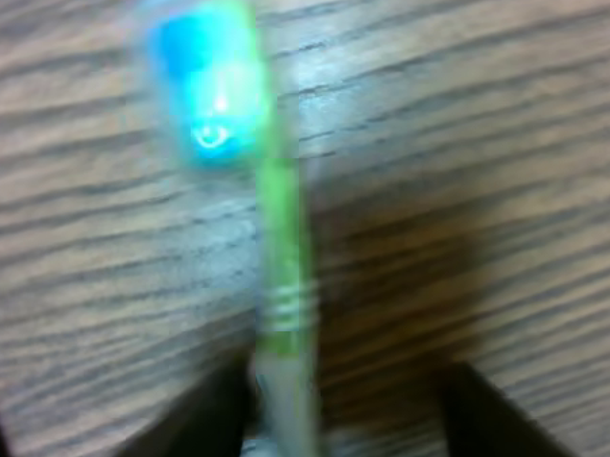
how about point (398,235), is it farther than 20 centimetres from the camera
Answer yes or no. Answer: no
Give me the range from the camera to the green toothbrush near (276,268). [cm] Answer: About 9.6 centimetres.
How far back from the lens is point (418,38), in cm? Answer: Maybe 9.0 centimetres.
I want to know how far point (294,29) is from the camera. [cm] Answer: About 9.2 centimetres.
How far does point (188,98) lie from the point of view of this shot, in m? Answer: About 0.091 metres from the camera.
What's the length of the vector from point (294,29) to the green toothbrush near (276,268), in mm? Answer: Approximately 51 millimetres.
